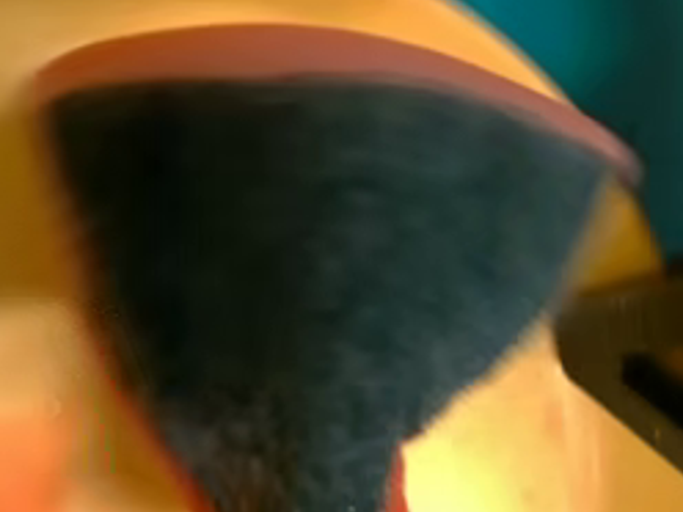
the spot at pixel [659, 50] z distance from camera (metres) ... 0.157
the spot at pixel [618, 260] to the spot at pixel [667, 163] dist (metres) ... 0.021
more distant: the spot at pixel [667, 163] or the spot at pixel [238, 461] ... spot at pixel [667, 163]
camera range to the spot at pixel [475, 45] (metres) ... 0.142
d(the spot at pixel [659, 50], the spot at pixel [238, 461]) (metres) ... 0.115
estimated 3D distance, the spot at pixel [475, 45] to the spot at pixel [576, 238] (metres) ... 0.036
